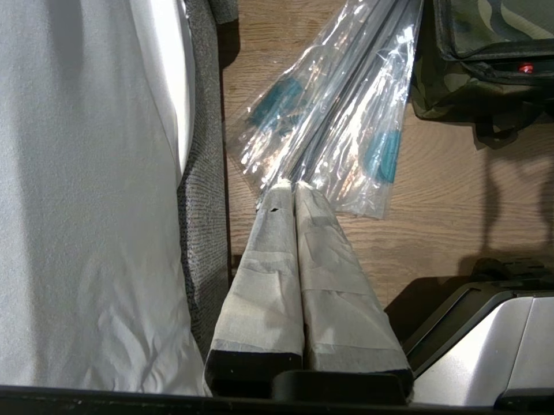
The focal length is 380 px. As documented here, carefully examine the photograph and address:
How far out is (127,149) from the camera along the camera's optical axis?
19.6 cm

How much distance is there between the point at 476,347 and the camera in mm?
396

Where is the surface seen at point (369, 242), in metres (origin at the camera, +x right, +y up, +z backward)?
(0.157, -0.060, -0.651)

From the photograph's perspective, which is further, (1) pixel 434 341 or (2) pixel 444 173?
(2) pixel 444 173

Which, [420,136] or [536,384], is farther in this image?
[420,136]

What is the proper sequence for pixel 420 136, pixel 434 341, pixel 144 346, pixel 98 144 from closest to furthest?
pixel 98 144 < pixel 144 346 < pixel 434 341 < pixel 420 136

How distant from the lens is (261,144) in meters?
0.606

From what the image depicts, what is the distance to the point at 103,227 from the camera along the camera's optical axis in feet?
0.565

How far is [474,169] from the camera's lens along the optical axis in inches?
25.58

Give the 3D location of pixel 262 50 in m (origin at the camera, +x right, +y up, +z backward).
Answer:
(-0.027, 0.279, -0.664)

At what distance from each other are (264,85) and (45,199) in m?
0.575

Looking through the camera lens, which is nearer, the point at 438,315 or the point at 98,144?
the point at 98,144

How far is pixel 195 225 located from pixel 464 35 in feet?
1.367

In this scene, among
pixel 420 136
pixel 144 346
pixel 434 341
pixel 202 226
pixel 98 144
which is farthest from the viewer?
pixel 420 136

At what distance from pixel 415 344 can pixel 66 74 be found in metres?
0.471

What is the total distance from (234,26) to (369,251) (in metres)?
0.462

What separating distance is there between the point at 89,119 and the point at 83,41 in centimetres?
3.2

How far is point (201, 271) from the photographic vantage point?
13.95 inches

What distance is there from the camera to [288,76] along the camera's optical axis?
61.4cm

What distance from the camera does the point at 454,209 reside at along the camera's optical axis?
0.650 m

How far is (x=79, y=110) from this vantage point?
5.91 inches

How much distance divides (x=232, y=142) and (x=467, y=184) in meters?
0.404

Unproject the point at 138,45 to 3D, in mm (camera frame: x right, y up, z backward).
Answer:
(-81, 95, -213)
